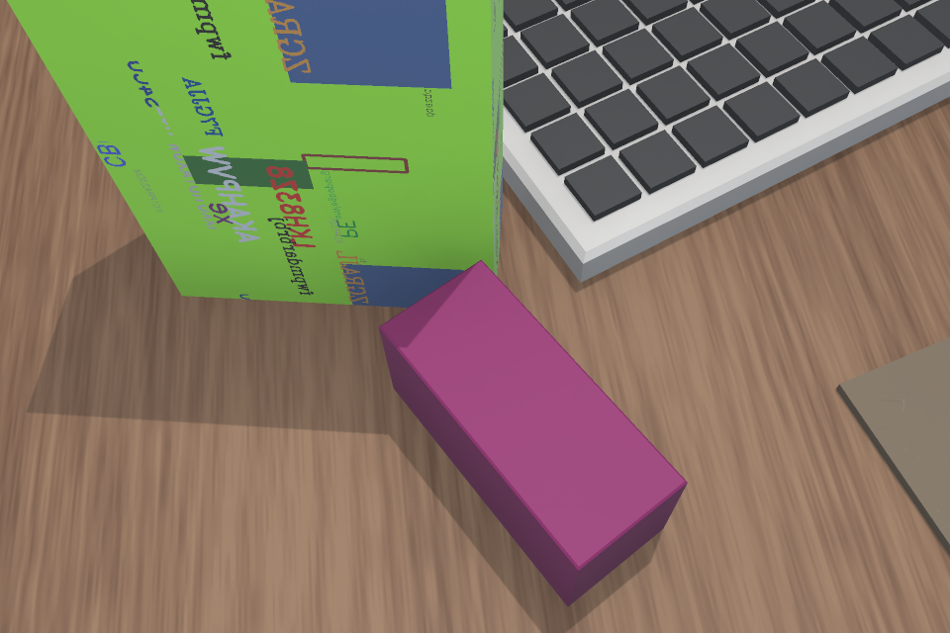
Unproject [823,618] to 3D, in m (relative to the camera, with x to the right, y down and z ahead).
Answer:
(0.083, 0.072, 0.218)

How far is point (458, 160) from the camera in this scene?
0.667 ft

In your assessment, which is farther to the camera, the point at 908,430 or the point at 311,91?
the point at 908,430

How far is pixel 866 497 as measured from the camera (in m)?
0.232

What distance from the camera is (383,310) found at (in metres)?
0.263

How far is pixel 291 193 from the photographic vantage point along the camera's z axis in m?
0.219

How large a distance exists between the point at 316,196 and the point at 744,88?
0.472ft

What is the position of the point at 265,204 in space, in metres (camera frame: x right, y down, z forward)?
(-0.051, -0.027, 0.223)

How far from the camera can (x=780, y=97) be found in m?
0.277

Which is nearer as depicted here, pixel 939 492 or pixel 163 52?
pixel 163 52

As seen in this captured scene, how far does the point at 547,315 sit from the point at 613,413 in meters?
0.060

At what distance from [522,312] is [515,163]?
0.068 meters

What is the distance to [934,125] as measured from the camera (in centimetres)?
29.2

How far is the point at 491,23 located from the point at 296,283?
11.0 cm

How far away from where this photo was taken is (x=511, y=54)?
289mm

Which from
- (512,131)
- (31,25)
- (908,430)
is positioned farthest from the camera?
(512,131)

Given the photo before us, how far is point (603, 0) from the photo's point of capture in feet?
0.983
